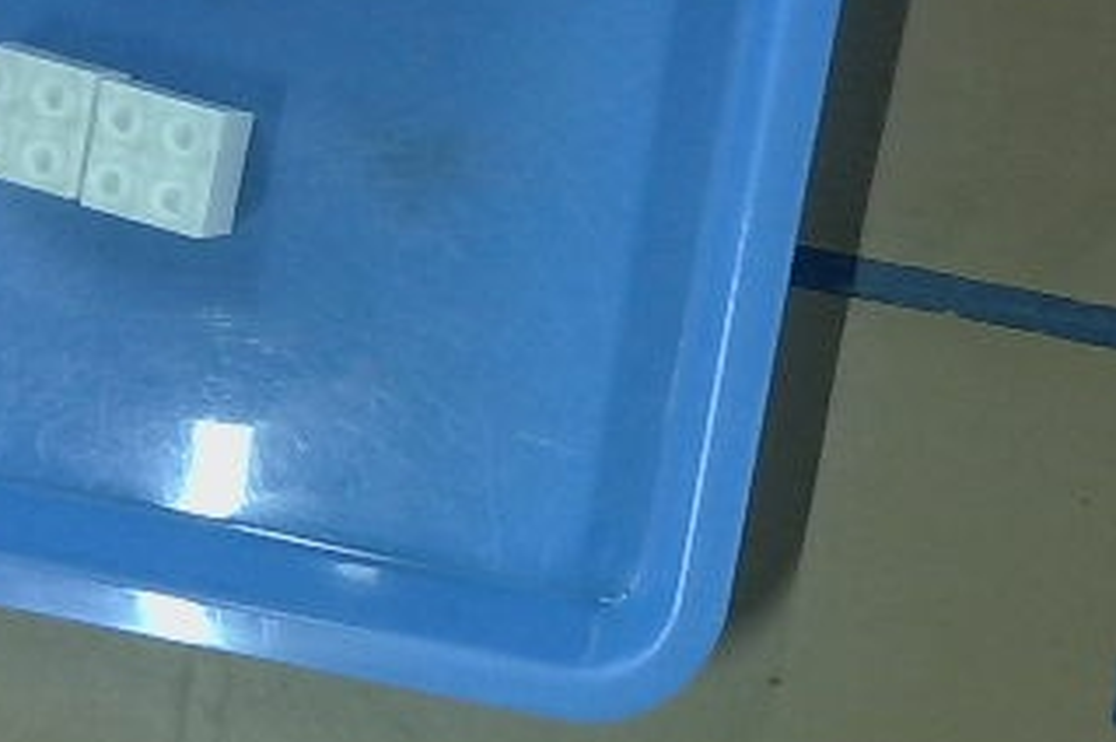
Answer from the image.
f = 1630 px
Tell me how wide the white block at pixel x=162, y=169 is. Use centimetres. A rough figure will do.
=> For the white block at pixel x=162, y=169, the width is 4 cm.
